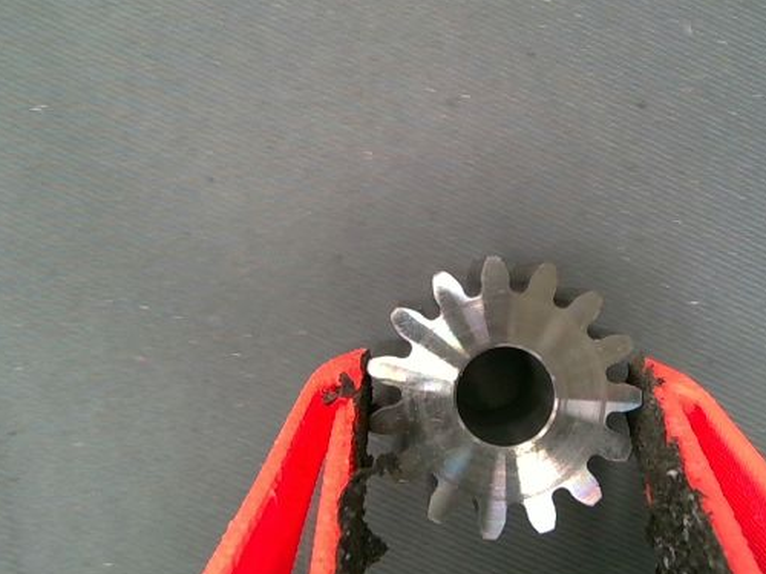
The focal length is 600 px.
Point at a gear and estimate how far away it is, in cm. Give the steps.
Pixel: (506, 403)
Opposite edges: (432, 279), (574, 497)
Span in the image = √((574 − 432)² + (497 − 279)²) = 260 px
Real span ≈ 3.9 cm
Depth = focal length × real span ÷ span in the image = 600 × 3.9 ÷ 260 = 9.0 cm
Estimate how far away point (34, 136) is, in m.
0.117
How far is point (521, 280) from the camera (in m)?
0.119
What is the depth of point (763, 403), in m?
0.121
